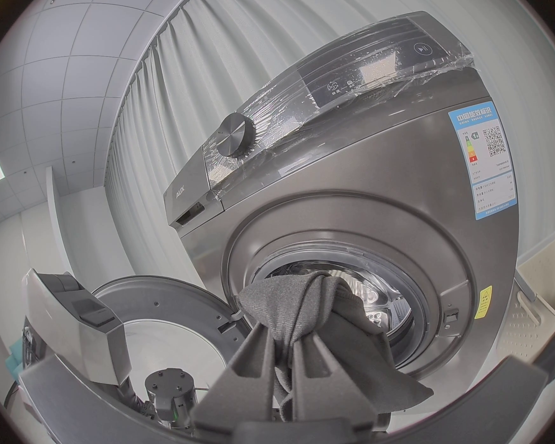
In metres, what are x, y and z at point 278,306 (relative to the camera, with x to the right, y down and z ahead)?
(0.001, 0.036, 0.066)

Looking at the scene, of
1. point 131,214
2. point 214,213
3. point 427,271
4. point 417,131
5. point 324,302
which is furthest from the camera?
point 131,214

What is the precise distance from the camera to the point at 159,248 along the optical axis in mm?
1653

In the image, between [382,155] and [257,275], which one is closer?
[382,155]

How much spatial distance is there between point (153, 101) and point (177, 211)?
1629mm

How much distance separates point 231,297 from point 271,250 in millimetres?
196

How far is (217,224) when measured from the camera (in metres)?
0.289

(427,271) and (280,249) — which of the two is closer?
(427,271)

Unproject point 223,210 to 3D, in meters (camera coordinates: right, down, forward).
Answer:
(-0.089, -0.020, 0.266)

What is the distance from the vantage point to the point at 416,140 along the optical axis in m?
0.118

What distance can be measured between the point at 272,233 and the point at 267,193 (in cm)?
6.3

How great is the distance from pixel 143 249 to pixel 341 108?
113.91 inches

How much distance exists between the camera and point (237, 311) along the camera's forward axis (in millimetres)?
366

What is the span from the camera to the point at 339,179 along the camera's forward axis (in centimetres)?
16.9

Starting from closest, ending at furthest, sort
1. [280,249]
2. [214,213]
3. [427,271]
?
[427,271], [280,249], [214,213]

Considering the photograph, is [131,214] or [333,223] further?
[131,214]

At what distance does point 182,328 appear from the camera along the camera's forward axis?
0.277m

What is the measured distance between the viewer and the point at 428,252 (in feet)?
0.475

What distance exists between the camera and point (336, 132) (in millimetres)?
153

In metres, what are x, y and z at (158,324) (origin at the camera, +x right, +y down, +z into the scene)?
(-0.245, 0.209, 0.256)

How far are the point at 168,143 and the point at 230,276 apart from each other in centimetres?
124.1

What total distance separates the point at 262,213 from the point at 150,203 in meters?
1.849

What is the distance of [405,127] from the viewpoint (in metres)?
0.120
